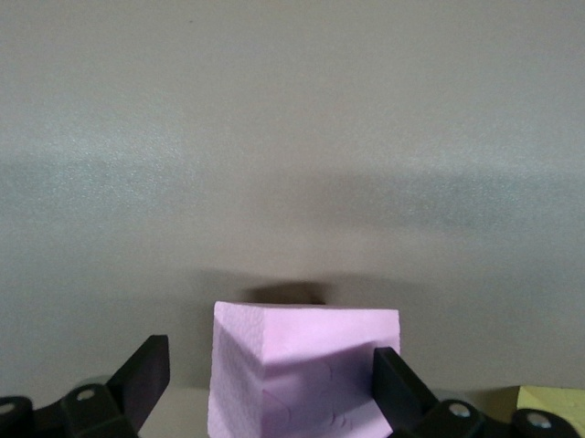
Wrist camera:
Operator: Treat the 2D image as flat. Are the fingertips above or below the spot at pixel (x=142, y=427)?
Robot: above
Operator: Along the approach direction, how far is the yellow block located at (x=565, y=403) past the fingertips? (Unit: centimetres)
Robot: 3 cm
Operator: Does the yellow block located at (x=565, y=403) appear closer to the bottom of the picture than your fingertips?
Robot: yes
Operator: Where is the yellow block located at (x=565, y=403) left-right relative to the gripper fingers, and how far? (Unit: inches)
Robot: right by 6 in
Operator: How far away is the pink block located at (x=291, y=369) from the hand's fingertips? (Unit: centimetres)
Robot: 4 cm
